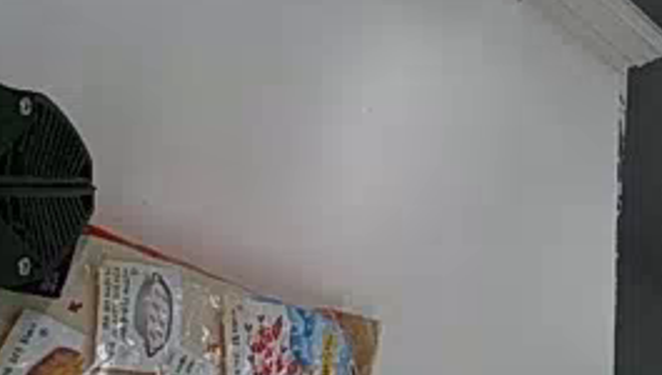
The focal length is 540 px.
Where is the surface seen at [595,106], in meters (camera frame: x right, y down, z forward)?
(0.216, -0.068, 0.478)

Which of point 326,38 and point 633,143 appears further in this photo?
point 633,143

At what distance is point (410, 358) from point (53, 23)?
251mm

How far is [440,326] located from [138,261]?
201mm

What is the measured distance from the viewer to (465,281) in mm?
351

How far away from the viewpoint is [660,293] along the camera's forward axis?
209.5 cm

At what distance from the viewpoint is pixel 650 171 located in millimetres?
2190

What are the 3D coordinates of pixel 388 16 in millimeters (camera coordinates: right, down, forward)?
(35, -107, 345)

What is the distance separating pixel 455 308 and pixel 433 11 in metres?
0.194

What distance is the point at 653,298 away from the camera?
2.058 meters

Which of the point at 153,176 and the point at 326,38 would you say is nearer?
the point at 153,176

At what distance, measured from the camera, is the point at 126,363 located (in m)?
0.182

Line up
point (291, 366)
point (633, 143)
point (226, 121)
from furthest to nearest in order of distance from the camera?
point (633, 143) > point (226, 121) > point (291, 366)

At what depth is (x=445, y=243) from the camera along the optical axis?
0.345m

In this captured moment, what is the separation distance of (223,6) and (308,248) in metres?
0.132

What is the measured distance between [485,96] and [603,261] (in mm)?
168

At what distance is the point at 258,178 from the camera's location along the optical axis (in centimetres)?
26.9

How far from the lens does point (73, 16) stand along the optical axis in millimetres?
223

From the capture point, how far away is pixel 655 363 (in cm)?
199.8

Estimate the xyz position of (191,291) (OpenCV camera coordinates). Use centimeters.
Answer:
(-5.4, 4.0, 20.4)

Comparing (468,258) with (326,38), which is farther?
(468,258)

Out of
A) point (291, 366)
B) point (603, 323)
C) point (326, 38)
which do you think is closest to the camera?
point (291, 366)

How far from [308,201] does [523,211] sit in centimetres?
18.2
